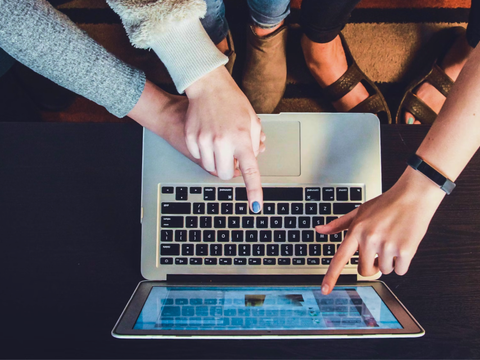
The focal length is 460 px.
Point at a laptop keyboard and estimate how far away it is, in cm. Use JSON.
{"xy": [250, 232], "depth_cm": 58.5}
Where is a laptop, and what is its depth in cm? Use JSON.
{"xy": [266, 245], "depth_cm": 58.6}
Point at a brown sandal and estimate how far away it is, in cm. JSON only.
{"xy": [430, 77], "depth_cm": 90.9}
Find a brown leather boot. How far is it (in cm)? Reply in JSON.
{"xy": [265, 69], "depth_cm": 86.7}
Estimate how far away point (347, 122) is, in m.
0.593
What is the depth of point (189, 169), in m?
0.583
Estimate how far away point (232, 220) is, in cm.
58.0
